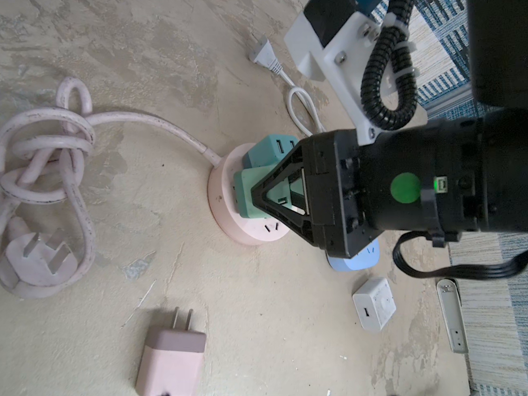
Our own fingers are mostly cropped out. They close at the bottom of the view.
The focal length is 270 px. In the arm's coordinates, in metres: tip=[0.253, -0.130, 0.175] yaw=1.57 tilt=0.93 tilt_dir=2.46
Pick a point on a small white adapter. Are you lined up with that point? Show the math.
Small white adapter: at (373, 301)
Spot straight below the gripper: (141, 329)
Offset right in the image ≈ 0.295 m
Offset up in the image ≈ 0.009 m
Image right, in the arm's axes = (cos(yaw), sin(yaw)) = (cos(1.57), sin(1.57)) = (0.001, 1.000)
Image up, in the arm's axes = (-sin(yaw), cos(yaw)) = (-1.000, 0.001)
Move = offset right * image right + offset up * image up = 0.295 * (0.001, 1.000) + 0.009 * (-1.000, 0.001) = (-0.009, 0.295) m
New position = tip + move = (0.253, -0.130) + (-0.009, 0.295) = (0.244, 0.165) m
Length of the move = sqrt((-0.009)^2 + 0.295^2) = 0.295 m
Lined up (within 0.02 m)? 0.295 >= 0.02, so no
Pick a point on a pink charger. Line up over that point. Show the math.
Pink charger: at (173, 354)
Spot straight below the gripper: (141, 329)
Offset right in the image ≈ 0.017 m
Offset up in the image ≈ -0.016 m
Image right, in the arm's axes = (cos(yaw), sin(yaw)) = (cos(1.57), sin(1.57)) = (0.001, 1.000)
Image up, in the arm's axes = (-sin(yaw), cos(yaw)) = (-1.000, 0.001)
Move = offset right * image right + offset up * image up = 0.017 * (0.001, 1.000) + (-0.016) * (-1.000, 0.001) = (0.016, 0.017) m
New position = tip + move = (0.253, -0.130) + (0.016, 0.017) = (0.269, -0.113) m
Length of the move = sqrt(0.016^2 + 0.017^2) = 0.023 m
Lined up before the move (within 0.02 m)? 0.023 >= 0.02, so no
